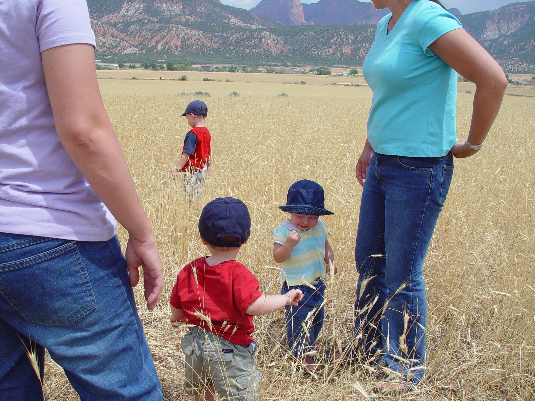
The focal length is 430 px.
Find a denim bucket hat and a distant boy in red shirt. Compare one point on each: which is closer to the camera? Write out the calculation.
Denim bucket hat: pixel (306, 199), depth ≈ 177.2 cm
Distant boy in red shirt: pixel (195, 151), depth ≈ 336.6 cm
Comparison: 177.2 < 336.6
Closer to the camera: denim bucket hat
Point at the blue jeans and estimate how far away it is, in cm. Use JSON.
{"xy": [404, 249], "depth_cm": 158.5}
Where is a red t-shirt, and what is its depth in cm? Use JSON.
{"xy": [218, 298], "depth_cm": 142.2}
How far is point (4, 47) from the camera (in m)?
0.924
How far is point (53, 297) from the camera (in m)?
0.989
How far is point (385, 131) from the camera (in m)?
1.585
